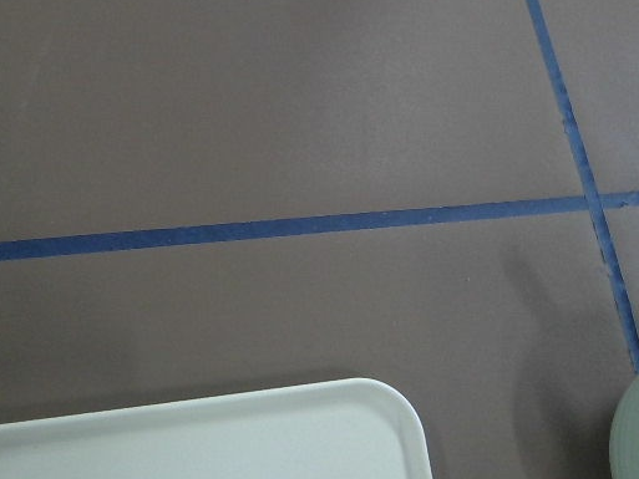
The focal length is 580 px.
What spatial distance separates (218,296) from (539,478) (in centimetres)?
20.0

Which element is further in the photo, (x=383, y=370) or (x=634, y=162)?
(x=634, y=162)

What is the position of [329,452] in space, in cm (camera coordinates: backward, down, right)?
(-29.5, 10.9, 0.5)

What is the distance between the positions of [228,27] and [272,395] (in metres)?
0.217

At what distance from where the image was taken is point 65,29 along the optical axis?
0.324 metres

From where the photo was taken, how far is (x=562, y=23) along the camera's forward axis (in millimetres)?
413

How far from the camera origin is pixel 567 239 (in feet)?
1.199

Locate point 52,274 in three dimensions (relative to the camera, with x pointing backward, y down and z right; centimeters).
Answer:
(-28.7, 1.8, -13.5)

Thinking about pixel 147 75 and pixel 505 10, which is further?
pixel 505 10

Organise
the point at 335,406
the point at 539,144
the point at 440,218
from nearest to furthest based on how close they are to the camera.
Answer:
the point at 335,406, the point at 440,218, the point at 539,144

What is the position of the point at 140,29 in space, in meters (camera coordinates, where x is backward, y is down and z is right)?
(-0.336, -0.123, -0.105)

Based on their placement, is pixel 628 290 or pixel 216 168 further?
pixel 628 290

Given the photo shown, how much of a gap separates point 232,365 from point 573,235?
22.5 centimetres

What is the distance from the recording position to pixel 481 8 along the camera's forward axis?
40.0 cm

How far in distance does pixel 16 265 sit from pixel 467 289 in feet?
0.803

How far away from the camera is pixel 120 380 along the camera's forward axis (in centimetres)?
28.2

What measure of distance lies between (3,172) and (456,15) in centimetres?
29.7

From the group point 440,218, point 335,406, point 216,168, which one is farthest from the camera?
point 440,218

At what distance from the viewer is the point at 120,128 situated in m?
0.316

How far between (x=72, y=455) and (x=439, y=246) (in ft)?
0.733

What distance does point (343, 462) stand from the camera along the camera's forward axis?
0.968 feet

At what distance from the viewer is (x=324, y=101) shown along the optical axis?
1.154 ft

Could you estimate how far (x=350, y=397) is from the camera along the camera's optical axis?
30.3cm
